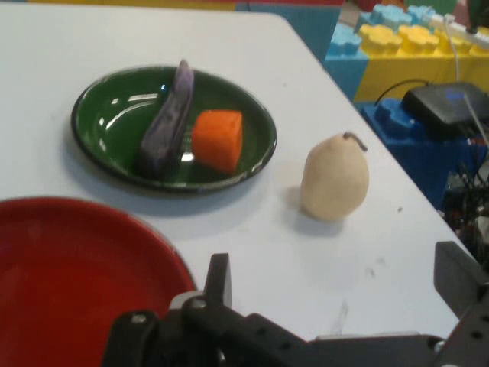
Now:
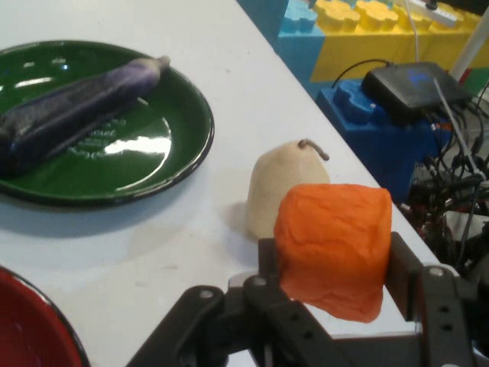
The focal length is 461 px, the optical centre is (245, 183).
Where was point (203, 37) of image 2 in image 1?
[263, 58]
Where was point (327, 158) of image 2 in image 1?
[366, 149]
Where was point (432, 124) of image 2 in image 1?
[468, 139]
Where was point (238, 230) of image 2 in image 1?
[294, 206]
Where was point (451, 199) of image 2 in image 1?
[483, 207]
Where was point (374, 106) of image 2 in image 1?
[412, 122]
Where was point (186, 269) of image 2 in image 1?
[254, 231]
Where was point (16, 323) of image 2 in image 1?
[142, 252]
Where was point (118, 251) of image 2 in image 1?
[205, 215]
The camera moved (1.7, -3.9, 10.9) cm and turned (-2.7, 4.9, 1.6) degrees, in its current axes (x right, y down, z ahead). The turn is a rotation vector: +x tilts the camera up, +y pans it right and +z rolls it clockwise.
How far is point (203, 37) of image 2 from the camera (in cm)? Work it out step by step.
Same point in image 1: (263, 58)
Lens distortion: small
Corrected for the turn = (263, 58) rotated by (2.7, -4.9, -1.6) degrees = (220, 34)
Parallax in x = 220 - 203 = 17 px
Pixels from centre = 220 - 245 = -25 px
Depth = (focal length * move right - pixels from centre * move ahead) / parallax = (461 * 1.7 - (-25) * 10.9) / 17 = (783.7 - (-272.5)) / 17 = 1056.2 / 17 = 62.1 cm
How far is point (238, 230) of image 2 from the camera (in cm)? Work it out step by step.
Same point in image 1: (294, 206)
Lens distortion: small
Corrected for the turn = (294, 206) rotated by (2.7, -4.9, -1.6) degrees = (255, 183)
Parallax in y = 183 - 230 = -47 px
Pixels from centre = 183 - 183 = 0 px
Depth = (focal length * move down - pixels from centre * move ahead) / parallax = (461 * (-3.9) - 0 * 10.9) / (-47) = (-1797.9 - 0) / (-47) = -1797.9 / (-47) = 38.3 cm
